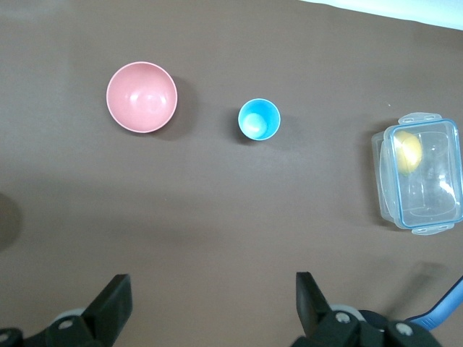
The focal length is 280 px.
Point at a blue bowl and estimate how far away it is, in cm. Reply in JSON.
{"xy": [259, 118], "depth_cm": 58.4}
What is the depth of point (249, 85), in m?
0.591
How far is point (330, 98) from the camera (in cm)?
59.6
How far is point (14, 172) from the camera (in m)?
0.580
